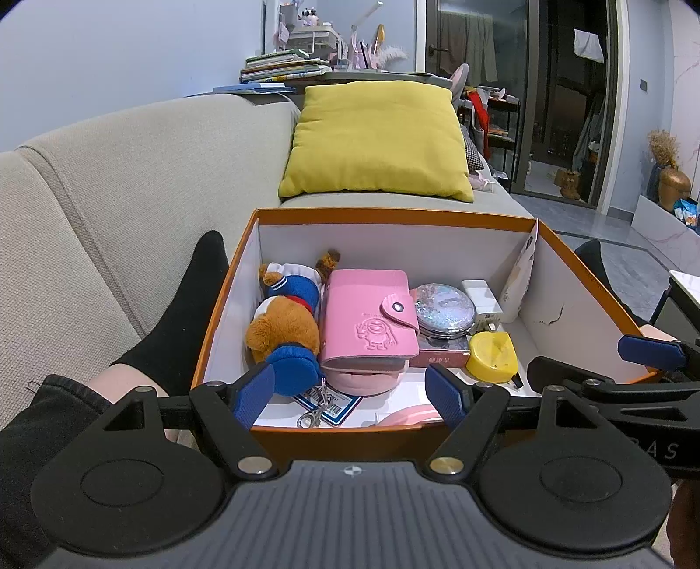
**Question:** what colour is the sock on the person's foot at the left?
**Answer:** it's black.

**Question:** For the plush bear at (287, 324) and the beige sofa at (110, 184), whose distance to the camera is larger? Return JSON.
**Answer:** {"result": "beige sofa"}

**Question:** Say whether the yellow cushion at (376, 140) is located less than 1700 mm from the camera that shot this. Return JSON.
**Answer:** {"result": true}

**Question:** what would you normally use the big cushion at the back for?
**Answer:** it's for leaning or resting on comfortably.

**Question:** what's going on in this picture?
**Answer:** a black gripper is held in front of an open box of small items, including a soft toy and a pink wallet-like case, on a couch where someone is sitting.

